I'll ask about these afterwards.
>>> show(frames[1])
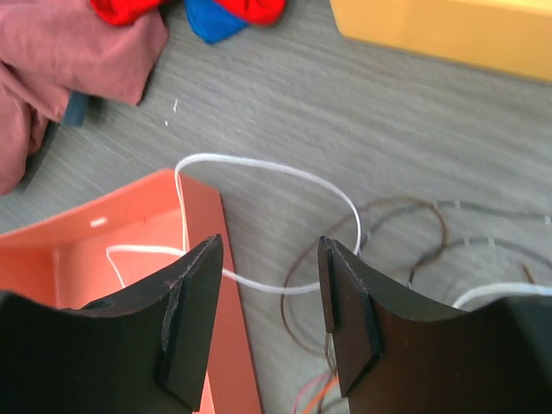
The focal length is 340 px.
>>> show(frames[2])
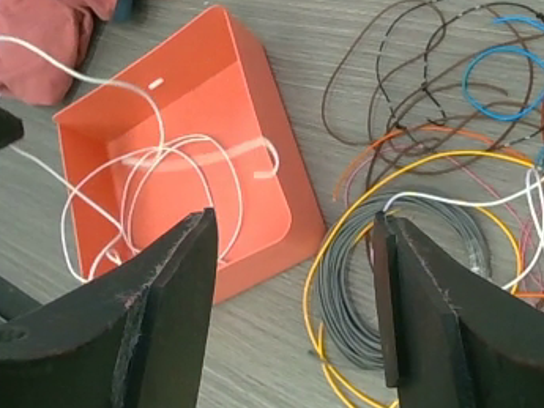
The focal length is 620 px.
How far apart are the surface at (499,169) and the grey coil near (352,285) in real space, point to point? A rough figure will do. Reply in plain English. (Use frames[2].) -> The distance of the surface at (499,169) from the grey coil near (352,285) is about 13 cm.
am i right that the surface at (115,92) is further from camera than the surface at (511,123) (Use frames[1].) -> yes
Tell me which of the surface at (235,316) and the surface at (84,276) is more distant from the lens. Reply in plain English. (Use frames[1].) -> For the surface at (235,316) versus the surface at (84,276), the deeper object is the surface at (84,276).
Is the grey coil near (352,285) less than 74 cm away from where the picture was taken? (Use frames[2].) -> yes
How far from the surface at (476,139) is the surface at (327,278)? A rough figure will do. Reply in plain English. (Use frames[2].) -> Measured point to point, the surface at (327,278) and the surface at (476,139) are 14 cm apart.
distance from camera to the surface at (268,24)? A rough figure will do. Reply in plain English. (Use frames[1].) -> The surface at (268,24) sits 26 cm from the camera.
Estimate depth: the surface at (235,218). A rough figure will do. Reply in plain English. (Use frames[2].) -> From the lens, the surface at (235,218) is about 49 cm away.
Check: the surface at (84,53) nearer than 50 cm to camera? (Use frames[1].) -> yes
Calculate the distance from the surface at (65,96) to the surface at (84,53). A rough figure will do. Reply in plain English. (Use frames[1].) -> Going straight from the surface at (65,96) to the surface at (84,53) covers 4 cm.
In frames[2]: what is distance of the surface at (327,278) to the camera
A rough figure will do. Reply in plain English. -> From where the picture was taken, the surface at (327,278) is about 44 cm away.
